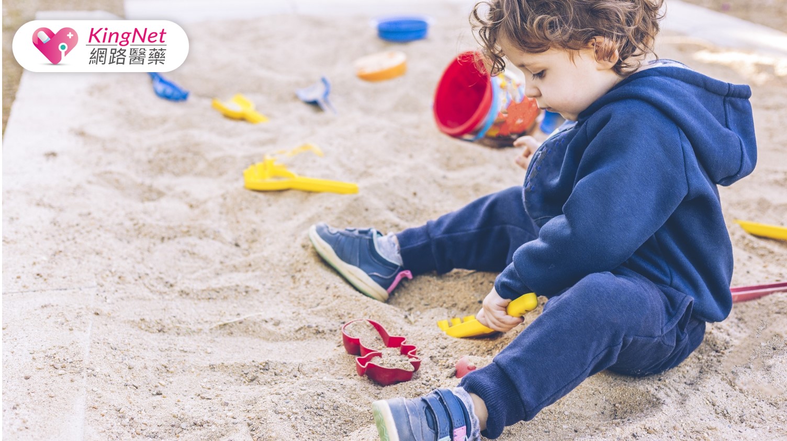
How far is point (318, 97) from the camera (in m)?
2.93
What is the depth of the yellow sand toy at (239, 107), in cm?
280.5
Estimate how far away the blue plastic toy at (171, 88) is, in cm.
291.6
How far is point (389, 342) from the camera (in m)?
1.42
